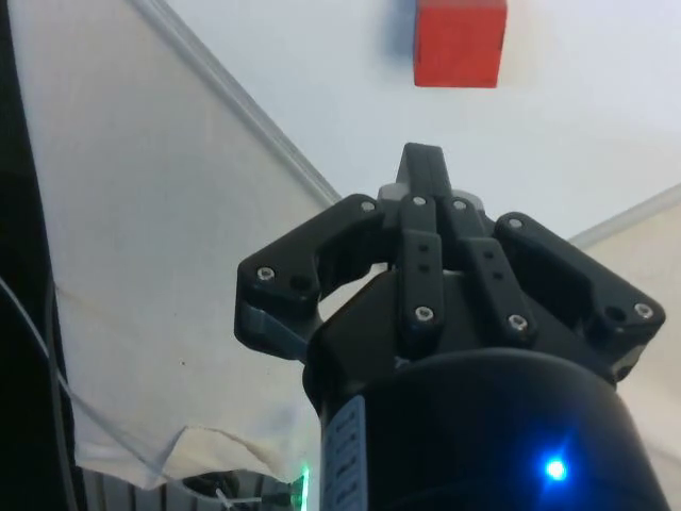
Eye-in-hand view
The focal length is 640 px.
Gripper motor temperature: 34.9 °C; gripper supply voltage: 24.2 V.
Prompt: What's the camera's distance to the spot at (530, 161)? (Unit: m)
Response: 0.490 m

Prompt: does the cube @ (460, 44) exceed 0.16 m in distance from the camera
Answer yes or no.
Response: yes

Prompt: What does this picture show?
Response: A black robotic gripper with a glowing blue light is held over a pale surface with a red block near the top edge.

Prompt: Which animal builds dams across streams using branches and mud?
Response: The beaver

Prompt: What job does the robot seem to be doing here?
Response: It seems to be reaching toward a red block, perhaps to pick it up.

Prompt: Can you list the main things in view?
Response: Black gripper, red block, white surface, cables

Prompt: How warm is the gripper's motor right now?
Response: The gripper's motor is at 34.9 °C.

